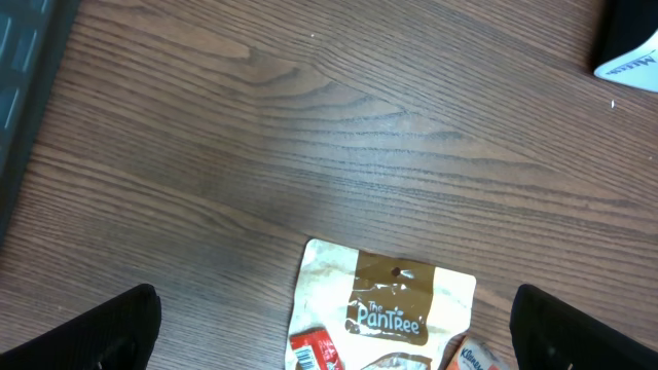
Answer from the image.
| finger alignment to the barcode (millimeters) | 20 to the left and 165 down |
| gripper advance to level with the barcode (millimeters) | 107 |
